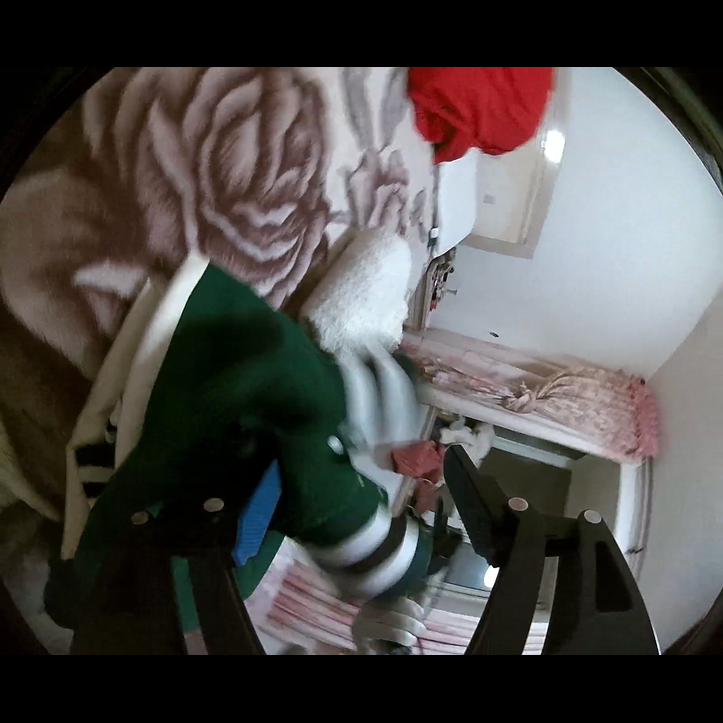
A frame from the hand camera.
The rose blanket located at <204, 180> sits 134mm from the camera.
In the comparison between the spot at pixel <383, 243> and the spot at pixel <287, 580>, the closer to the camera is the spot at pixel <383, 243>.
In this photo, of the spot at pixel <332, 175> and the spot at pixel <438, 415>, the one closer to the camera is the spot at pixel <332, 175>.
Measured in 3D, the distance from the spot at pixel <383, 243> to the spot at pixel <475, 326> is 1694mm.
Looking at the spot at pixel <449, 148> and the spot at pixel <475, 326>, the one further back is the spot at pixel <475, 326>.
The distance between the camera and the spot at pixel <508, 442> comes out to 2059mm.
